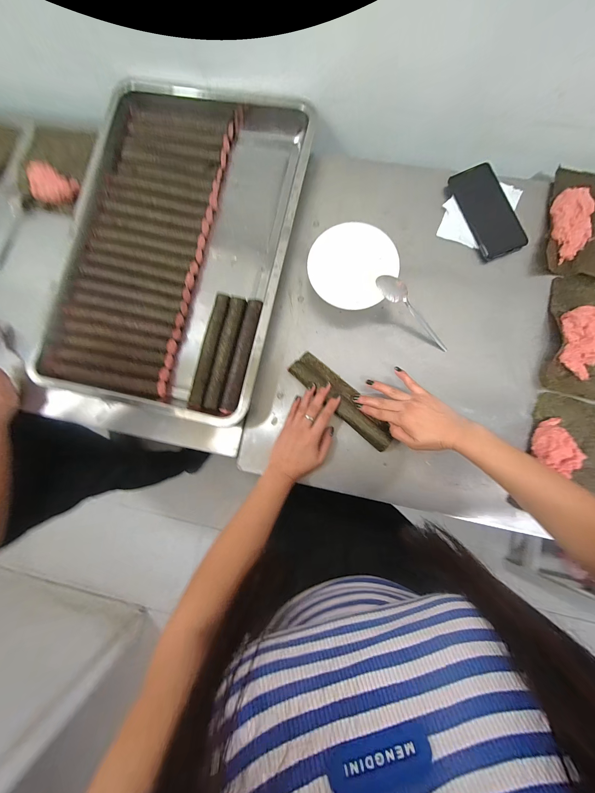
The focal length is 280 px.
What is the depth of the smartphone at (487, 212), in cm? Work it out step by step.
Edges: (464, 170), (508, 254)
Physical size across the view ≈ 16.8 cm
Apparent size = √((508 − 464)² + (254 − 170)²) = 95 px
Depth = focal length × physical size ÷ apparent size = 280 × 16.8 ÷ 95 = 49.5 cm
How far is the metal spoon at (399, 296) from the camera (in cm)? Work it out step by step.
Edges: (375, 283), (446, 348)
Physical size across the view ≈ 16.1 cm
Apparent size = √((446 − 375)² + (348 − 283)²) = 96 px
Depth = focal length × physical size ÷ apparent size = 280 × 16.1 ÷ 96 = 47.0 cm
